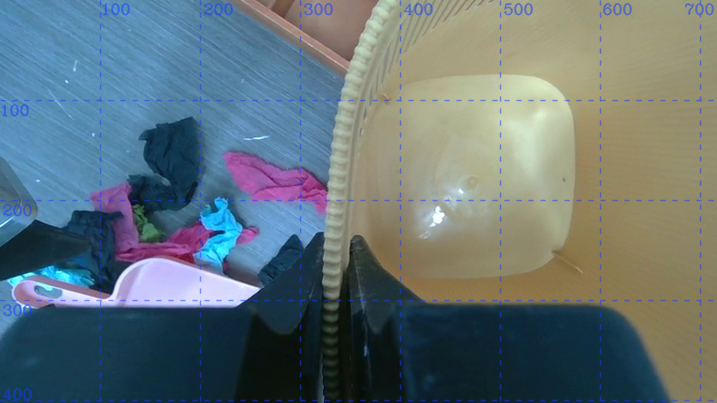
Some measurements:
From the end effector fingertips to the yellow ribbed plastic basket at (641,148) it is 17.9 centimetres.
